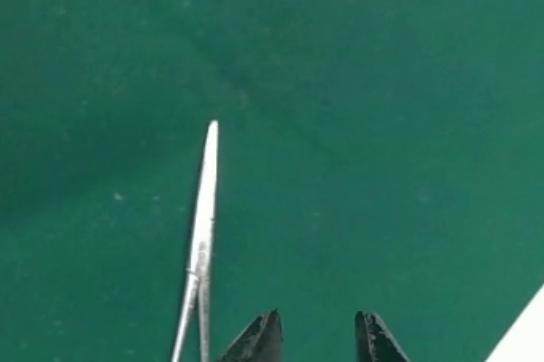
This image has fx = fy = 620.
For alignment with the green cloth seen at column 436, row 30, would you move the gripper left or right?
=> right
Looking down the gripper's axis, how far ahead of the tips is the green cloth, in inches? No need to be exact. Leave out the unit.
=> 5
